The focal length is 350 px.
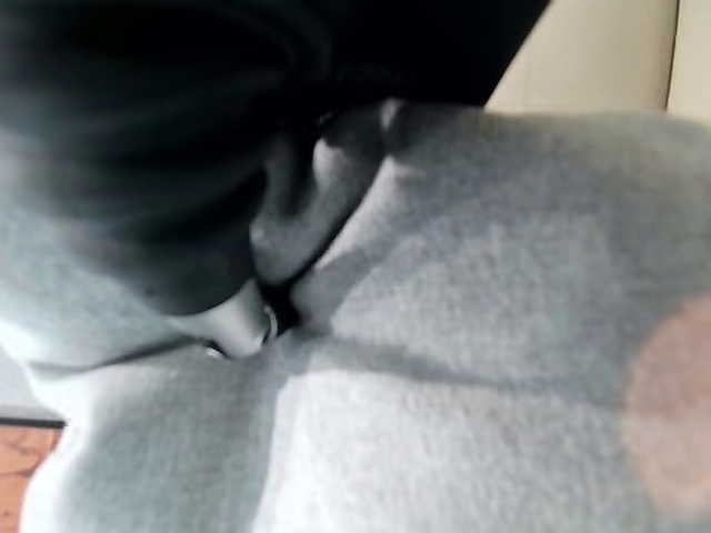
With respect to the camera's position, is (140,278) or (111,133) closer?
(111,133)

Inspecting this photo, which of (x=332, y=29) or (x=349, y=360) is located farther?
(x=349, y=360)

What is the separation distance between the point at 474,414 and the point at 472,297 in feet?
0.074

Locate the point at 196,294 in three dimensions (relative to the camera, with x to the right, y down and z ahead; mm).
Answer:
(-30, 2, 74)

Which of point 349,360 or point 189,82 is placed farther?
point 349,360

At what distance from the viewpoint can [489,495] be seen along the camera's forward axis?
0.197ft

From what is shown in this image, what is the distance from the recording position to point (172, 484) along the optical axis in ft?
0.260

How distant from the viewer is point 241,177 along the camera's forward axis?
2.39 inches

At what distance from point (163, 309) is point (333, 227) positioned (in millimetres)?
41

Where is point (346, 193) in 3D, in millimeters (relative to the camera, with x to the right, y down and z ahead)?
(2, -20, 79)

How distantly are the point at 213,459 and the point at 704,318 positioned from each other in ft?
0.331

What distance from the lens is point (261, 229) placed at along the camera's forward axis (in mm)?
77

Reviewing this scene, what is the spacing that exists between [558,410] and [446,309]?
26 millimetres

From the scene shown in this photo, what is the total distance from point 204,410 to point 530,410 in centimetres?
7.2

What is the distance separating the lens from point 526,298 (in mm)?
69

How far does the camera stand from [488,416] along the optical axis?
6.5 centimetres

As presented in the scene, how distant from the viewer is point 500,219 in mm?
74

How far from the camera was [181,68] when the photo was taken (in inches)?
1.75

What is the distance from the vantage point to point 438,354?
0.233 ft

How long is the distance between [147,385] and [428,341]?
6.9 centimetres

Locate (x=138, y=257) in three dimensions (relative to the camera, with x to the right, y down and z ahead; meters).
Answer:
(-0.036, -0.005, 0.063)
